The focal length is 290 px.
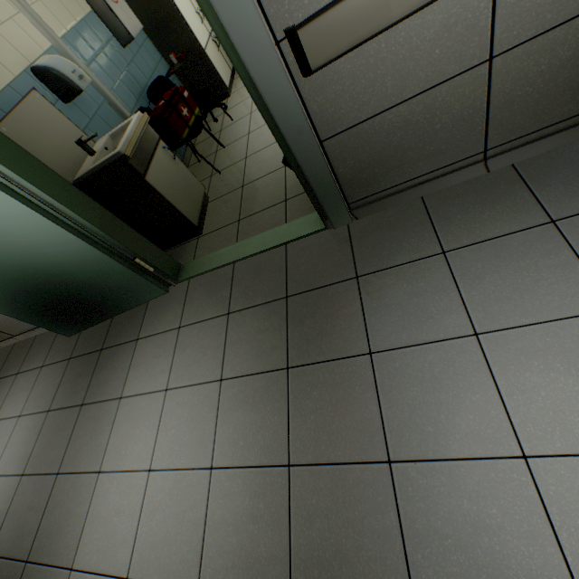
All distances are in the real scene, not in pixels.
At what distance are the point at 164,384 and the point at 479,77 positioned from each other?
2617 millimetres

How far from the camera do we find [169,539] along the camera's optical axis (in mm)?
1572

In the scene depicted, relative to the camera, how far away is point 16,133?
212 centimetres

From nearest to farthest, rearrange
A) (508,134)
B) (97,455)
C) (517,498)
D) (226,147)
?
(517,498)
(508,134)
(97,455)
(226,147)

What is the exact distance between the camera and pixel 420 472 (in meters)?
1.21

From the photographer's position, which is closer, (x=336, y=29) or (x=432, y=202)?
(x=336, y=29)

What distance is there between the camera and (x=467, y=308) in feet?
4.72

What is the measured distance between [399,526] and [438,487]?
0.73 ft

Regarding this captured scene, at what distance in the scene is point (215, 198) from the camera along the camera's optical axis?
3162 mm

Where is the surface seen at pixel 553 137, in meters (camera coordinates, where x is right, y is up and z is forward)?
(1.43, 0.83, 1.57)

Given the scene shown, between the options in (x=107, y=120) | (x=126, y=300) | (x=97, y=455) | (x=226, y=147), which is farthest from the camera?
(x=226, y=147)

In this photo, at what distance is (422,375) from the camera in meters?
1.38

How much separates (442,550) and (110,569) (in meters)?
1.80

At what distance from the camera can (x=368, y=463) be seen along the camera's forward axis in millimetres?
1314

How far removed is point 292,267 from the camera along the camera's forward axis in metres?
2.13

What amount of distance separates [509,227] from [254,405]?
1722 mm

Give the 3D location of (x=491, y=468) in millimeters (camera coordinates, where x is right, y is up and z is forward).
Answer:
(782, -691, 1119)

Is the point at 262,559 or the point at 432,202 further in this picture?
the point at 432,202

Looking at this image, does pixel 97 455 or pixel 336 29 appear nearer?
pixel 336 29

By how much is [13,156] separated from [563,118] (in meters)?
3.09

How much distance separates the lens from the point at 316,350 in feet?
5.62

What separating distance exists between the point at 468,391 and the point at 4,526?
134 inches

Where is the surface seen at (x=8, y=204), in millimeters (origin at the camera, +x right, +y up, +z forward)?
(-1728, 520, 1781)
